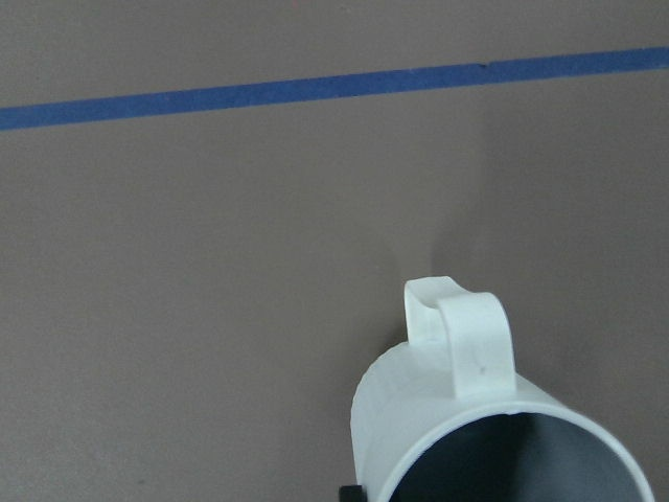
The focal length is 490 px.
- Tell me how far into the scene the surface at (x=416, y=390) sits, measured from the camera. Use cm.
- 17.0 cm
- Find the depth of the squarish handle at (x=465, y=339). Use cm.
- 15.3 cm
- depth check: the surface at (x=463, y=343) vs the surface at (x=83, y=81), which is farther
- the surface at (x=83, y=81)
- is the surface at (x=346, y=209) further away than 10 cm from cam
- yes
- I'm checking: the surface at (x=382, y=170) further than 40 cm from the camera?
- no
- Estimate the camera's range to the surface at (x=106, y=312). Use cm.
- 23.0 cm
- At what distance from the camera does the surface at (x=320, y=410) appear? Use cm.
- 23.8 cm
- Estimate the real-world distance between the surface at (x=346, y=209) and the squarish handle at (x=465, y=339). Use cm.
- 9.5 cm
